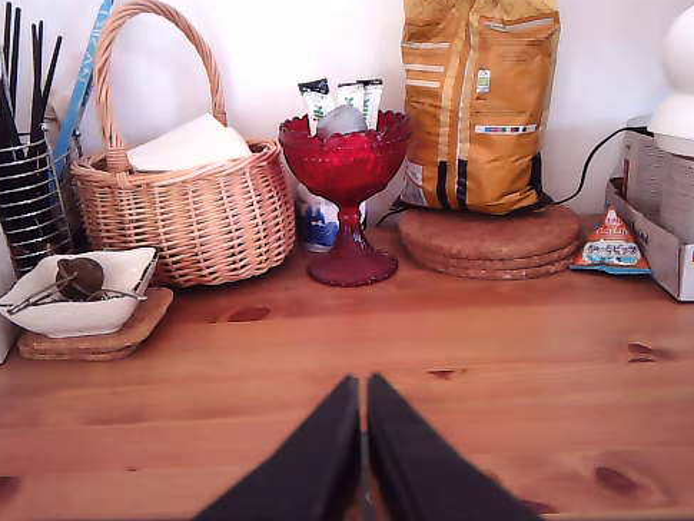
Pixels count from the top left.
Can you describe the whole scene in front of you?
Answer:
A wooden surface with dark knots stretches out in front of my gripper, and most of it is empty. Along the back, against a white wall, are a wicker basket, a red stemmed bowl holding small packets, and a yellow-orange bag standing by some round brown mats. A white dish with a dark round object sits on brown mats at the left, and a small orange and blue packet lies near a box at the right.
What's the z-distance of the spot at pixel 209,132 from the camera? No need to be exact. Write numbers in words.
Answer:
Twenty-five inches
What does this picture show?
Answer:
It shows a wooden tabletop with a wicker basket, a red glass goblet, a yellow-orange bag and other household items lined up along a white wall, with dark gripper fingers in the foreground.
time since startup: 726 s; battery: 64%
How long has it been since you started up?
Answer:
It has been 726 seconds since I started up.
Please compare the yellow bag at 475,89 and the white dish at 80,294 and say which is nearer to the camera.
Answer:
The white dish
